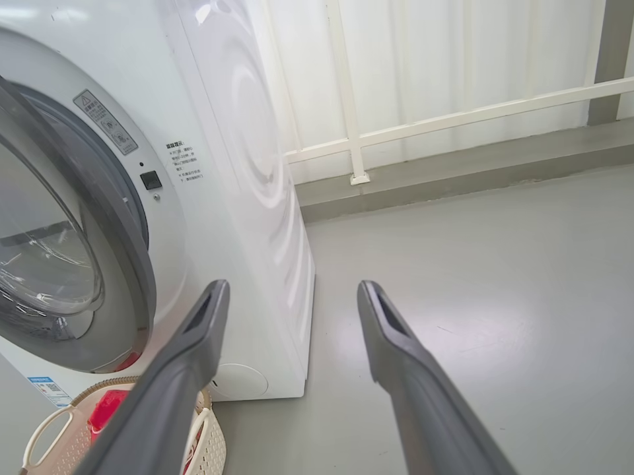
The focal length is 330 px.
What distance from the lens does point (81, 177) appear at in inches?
10.67

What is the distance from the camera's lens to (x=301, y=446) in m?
0.54

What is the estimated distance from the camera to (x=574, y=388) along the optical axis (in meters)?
0.54

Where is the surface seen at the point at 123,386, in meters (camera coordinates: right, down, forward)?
(-0.352, 0.273, 0.554)

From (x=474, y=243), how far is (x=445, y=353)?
0.41 m

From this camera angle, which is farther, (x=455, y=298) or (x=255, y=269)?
(x=455, y=298)

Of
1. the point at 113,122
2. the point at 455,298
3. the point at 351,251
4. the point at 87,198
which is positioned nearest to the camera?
the point at 87,198

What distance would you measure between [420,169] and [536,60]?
50.7 cm

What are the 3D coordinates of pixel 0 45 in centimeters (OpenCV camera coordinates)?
(-35.5, -21.8, 31.3)

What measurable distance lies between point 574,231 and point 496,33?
0.70m

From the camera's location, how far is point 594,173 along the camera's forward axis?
110.3cm

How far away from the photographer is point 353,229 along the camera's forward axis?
114.8 centimetres

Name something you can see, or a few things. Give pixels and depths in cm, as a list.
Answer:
- machine (256, 198): 50.4 cm
- low kerb (489, 165): 119.5 cm
- white railing (456, 112): 124.8 cm

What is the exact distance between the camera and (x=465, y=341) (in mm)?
665

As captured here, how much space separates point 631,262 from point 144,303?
0.96 metres

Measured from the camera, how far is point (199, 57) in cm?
36.5

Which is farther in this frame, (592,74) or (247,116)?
(592,74)

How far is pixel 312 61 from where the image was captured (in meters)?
1.13
